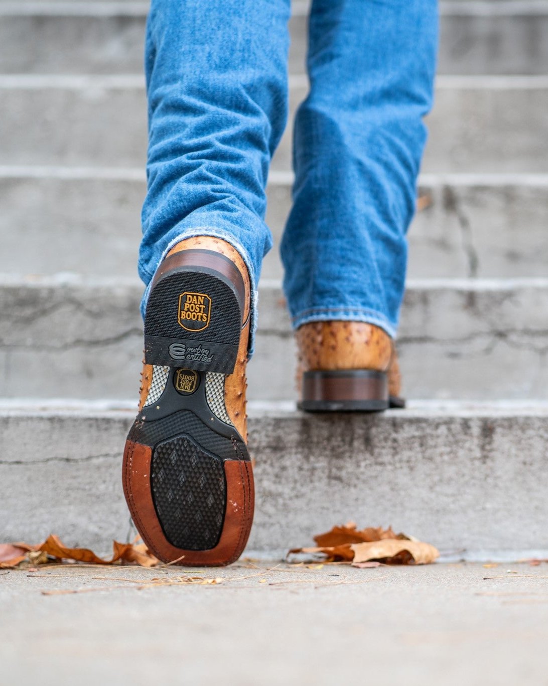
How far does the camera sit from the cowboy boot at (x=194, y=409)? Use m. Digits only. 0.959
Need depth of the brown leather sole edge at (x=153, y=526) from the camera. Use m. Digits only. 0.979
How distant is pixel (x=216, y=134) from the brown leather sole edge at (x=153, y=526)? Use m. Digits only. 0.338
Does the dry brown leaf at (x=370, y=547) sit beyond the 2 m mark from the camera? No
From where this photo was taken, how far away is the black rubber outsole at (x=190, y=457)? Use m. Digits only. 0.956
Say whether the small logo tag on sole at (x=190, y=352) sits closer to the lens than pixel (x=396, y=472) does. Yes
